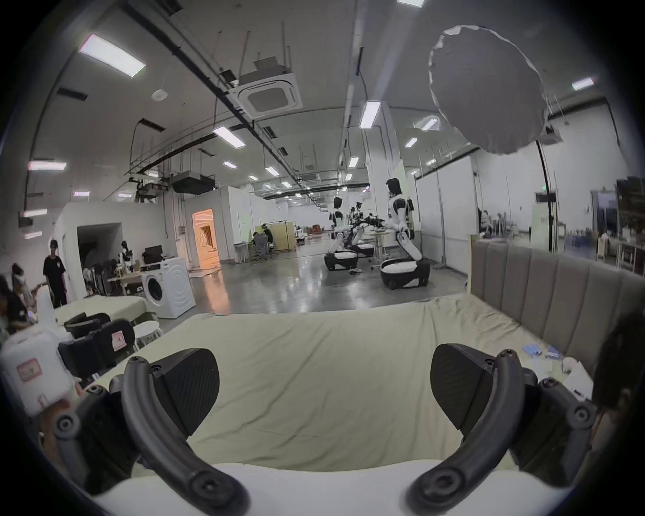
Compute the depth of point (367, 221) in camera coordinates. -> Point (367, 221) appears at a camera distance of 245.7 centimeters.
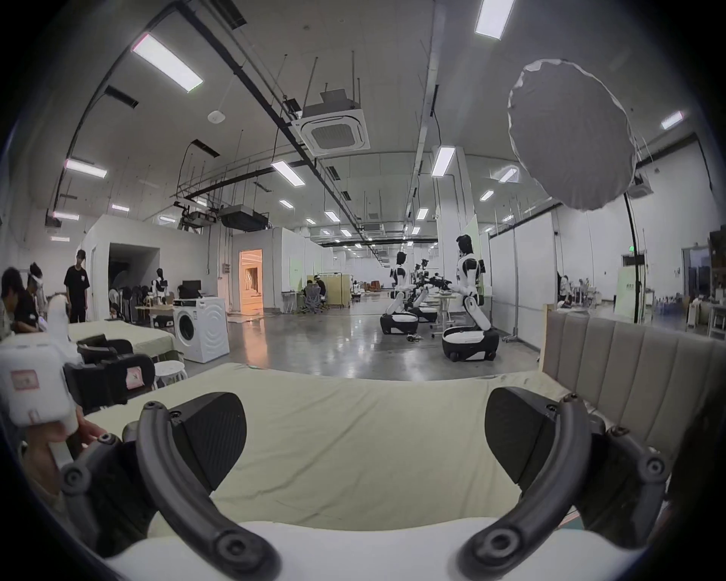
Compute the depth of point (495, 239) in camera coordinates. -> Point (495, 239) appears at a camera distance of 356.6 centimeters.
